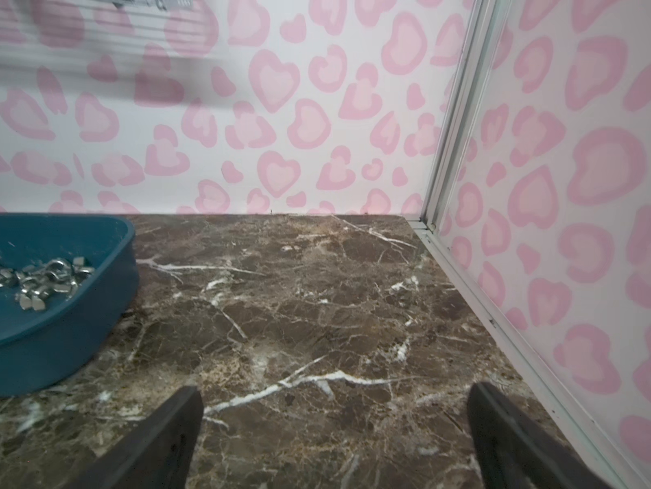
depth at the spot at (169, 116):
42.3 centimeters
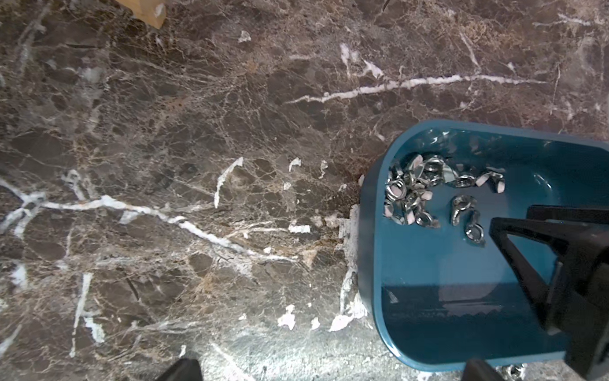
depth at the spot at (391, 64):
26.8 centimeters
